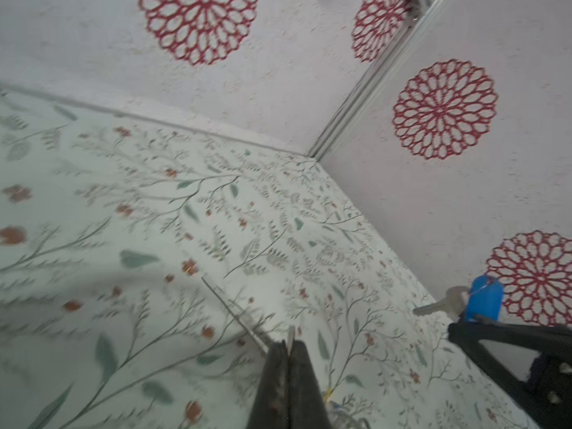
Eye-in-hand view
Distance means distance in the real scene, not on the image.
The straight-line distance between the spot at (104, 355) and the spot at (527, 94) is 74.8 centimetres.
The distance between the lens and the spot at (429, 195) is 63.7 centimetres.
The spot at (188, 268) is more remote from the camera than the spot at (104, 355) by 8.2 centimetres.
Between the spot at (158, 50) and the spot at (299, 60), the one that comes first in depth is the spot at (158, 50).
